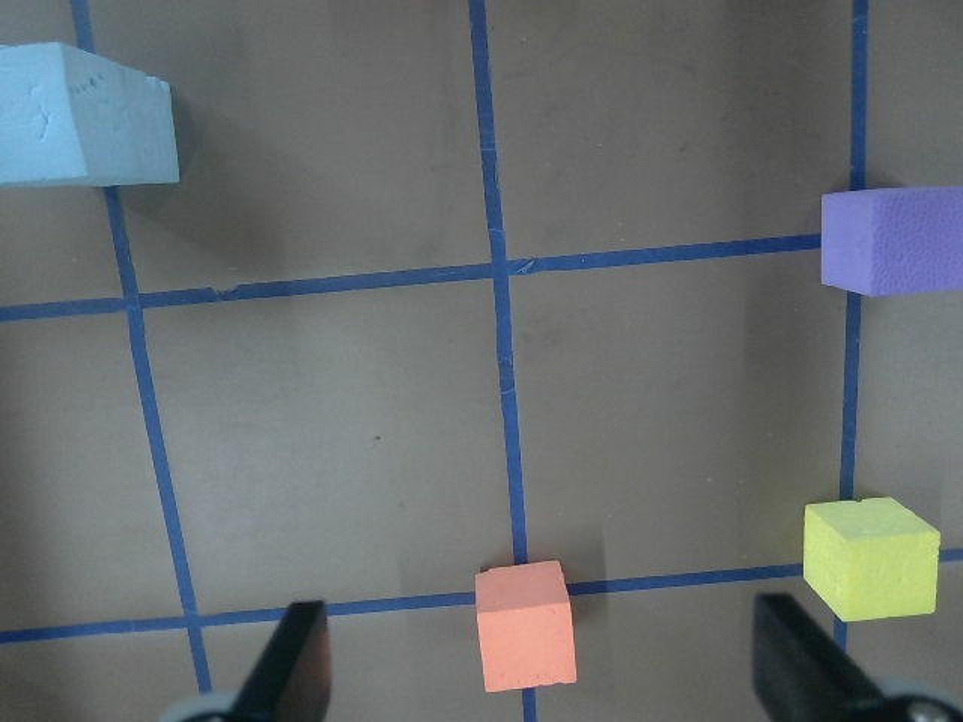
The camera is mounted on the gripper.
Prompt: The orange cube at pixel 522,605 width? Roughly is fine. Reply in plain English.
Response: Side to side, the width of the orange cube at pixel 522,605 is about 6cm.

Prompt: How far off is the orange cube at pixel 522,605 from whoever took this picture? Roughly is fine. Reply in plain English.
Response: In camera coordinates, the orange cube at pixel 522,605 has a depth of 45cm.

